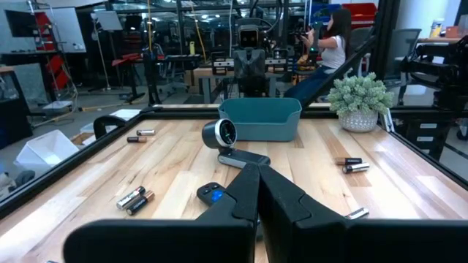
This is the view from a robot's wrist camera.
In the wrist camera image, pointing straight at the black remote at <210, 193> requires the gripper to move down.
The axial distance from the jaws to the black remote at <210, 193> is 217 millimeters.
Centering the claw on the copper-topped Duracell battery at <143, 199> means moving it 157 millimeters to the left and 169 millimeters down.
